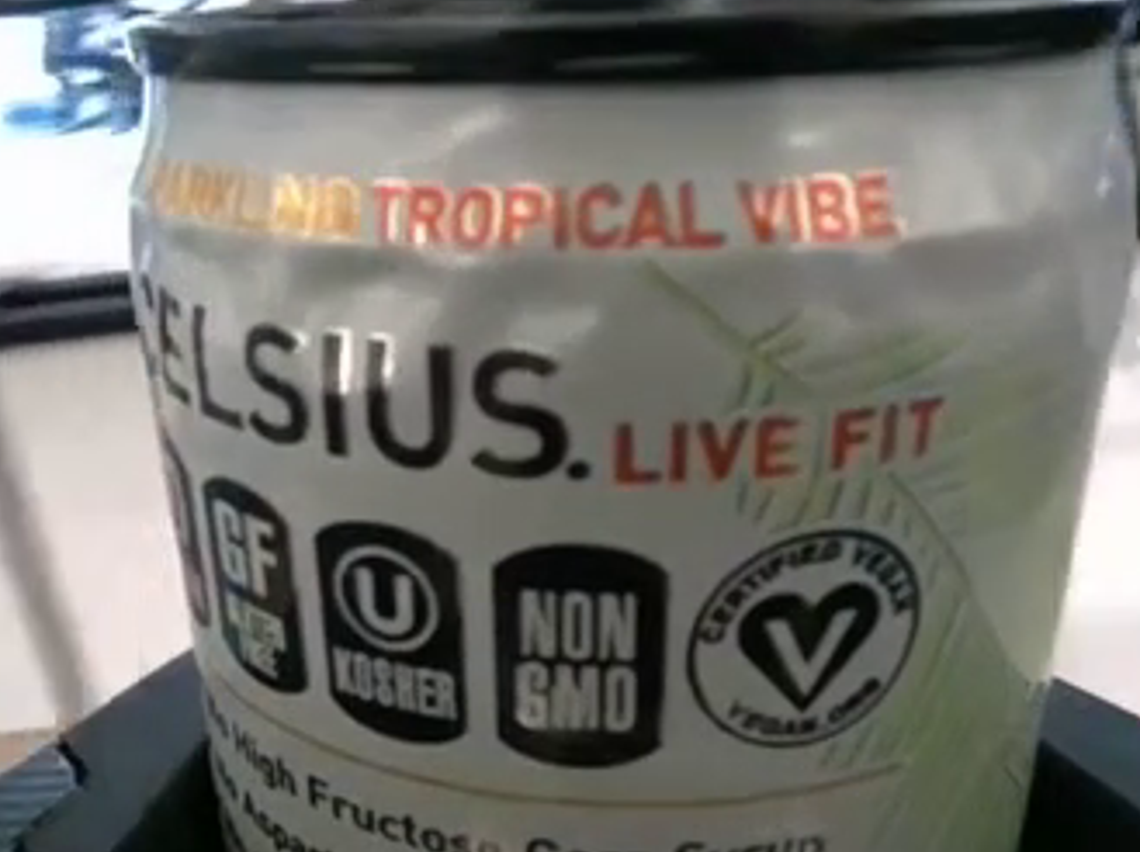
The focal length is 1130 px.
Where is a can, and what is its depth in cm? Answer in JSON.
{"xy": [628, 275], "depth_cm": 4.9}
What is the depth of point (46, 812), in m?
0.07
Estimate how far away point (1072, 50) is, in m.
0.05
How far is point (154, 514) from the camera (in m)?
0.51
